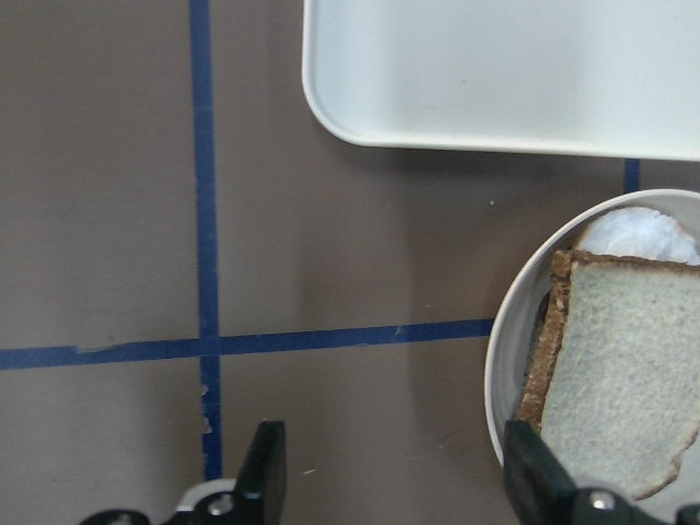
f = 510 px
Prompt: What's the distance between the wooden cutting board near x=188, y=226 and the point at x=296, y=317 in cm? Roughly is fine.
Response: I can't find the wooden cutting board in this picture.

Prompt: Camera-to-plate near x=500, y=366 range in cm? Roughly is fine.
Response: About 27 centimeters from the camera.

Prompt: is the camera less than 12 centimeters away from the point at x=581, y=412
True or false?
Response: False

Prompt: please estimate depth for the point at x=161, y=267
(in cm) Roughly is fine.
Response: Its depth is about 25 centimeters.

